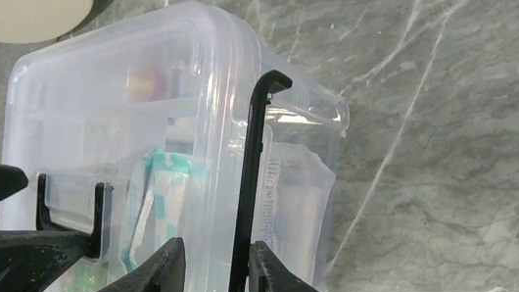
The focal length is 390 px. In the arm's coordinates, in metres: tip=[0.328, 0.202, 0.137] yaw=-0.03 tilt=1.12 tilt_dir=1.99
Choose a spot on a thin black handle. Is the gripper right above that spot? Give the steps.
Thin black handle: at (273, 81)
Going straight down, the gripper lands at: (230, 244)
Offset right in the picture ≈ 0.018 m
Offset up in the picture ≈ 0.062 m
Picture right, in the arm's axes = (cos(yaw), sin(yaw)) = (cos(-0.03), sin(-0.03)) = (1.000, -0.030)
Picture up, in the arm's axes = (-sin(yaw), cos(yaw)) = (0.030, 1.000)
Move = offset right × picture right + offset up × picture up = 0.018 × (1.000, -0.030) + 0.062 × (0.030, 1.000) = (0.020, 0.061) m
Goal = tip + move = (0.328, 0.202) + (0.020, 0.061) = (0.348, 0.263) m
Distance to move = √(0.020² + 0.061²) = 0.064 m
Lined up (within 0.02 m)? 0.064 ≥ 0.02, so no
